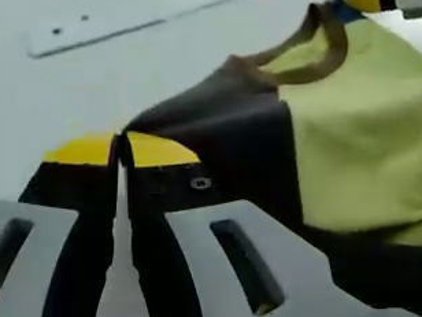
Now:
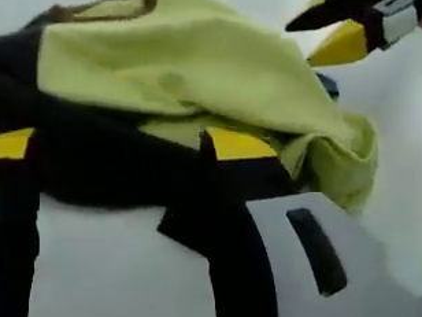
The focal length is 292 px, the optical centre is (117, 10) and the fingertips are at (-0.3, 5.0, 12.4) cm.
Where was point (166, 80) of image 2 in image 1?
out of view
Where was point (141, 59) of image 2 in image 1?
[393, 147]
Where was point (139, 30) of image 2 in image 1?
[386, 106]
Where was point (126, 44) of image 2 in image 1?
[376, 127]
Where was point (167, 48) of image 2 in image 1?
[413, 127]
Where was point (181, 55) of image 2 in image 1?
out of view
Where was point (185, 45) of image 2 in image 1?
out of view
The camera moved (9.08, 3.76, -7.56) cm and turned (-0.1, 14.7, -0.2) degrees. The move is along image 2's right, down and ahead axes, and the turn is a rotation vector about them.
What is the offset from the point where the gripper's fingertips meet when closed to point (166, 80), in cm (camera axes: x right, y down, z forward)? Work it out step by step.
In image 1: out of view, so can't triangulate
Depth ≈ 17.3 cm
Right of the camera = (x - centre x) × depth / focal length = (166 - 117) × 17.3 / 292 = 2.9 cm
Down from the camera = (y - centre y) × depth / focal length = (80 - 10) × 17.3 / 292 = 4.1 cm
From the fingertips = (right, down, depth) - fingertips = (2.9, 4.1, 17.3) - (-0.3, 5.0, 12.4) = (3.2, -0.9, 4.9) cm
Between the fingers? no
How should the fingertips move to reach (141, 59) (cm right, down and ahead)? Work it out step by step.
In image 1: (393, 147)
Lens distortion: too large to triangulate
Depth ≈ 19.1 cm
Right of the camera = (x - centre x) × depth / focal length = (141 - 117) × 19.1 / 292 = 1.6 cm
Down from the camera = (y - centre y) × depth / focal length = (59 - 10) × 19.1 / 292 = 3.2 cm
From the fingertips = (right, down, depth) - fingertips = (1.6, 3.2, 19.1) - (-0.3, 5.0, 12.4) = (1.9, -1.8, 6.7) cm
Between the fingers? no
